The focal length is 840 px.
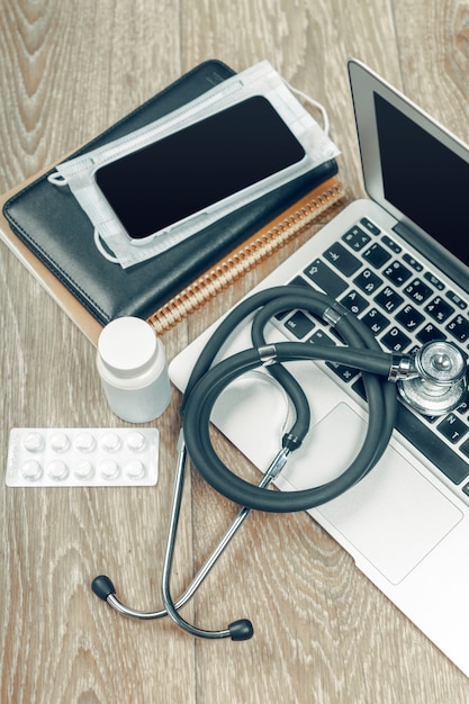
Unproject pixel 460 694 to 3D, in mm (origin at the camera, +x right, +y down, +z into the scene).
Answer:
(188, 285, 699)

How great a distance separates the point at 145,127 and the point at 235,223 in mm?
140

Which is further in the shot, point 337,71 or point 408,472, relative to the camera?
point 337,71

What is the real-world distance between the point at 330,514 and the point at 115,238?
324mm

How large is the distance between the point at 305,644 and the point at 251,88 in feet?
1.77

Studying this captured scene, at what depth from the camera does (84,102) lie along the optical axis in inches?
35.4

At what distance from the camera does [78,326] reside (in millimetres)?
806

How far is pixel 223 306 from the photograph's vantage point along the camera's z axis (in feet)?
2.68

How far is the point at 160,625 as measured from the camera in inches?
28.4

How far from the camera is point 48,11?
3.06 ft

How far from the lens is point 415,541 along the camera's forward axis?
28.3 inches

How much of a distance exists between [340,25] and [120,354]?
49 cm

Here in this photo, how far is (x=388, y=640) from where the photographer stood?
0.71 metres

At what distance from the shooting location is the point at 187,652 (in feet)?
2.34

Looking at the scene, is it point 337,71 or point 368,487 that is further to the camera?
point 337,71

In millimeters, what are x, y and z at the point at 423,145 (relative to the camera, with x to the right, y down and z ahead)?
(149, -163, 660)

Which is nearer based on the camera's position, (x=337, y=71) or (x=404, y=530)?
(x=404, y=530)

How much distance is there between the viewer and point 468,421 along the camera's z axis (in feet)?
2.40

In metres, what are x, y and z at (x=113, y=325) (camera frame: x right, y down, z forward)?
(-0.10, -0.02, 0.68)

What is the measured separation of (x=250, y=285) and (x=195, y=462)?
204 mm

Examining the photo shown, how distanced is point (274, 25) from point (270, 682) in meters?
0.68
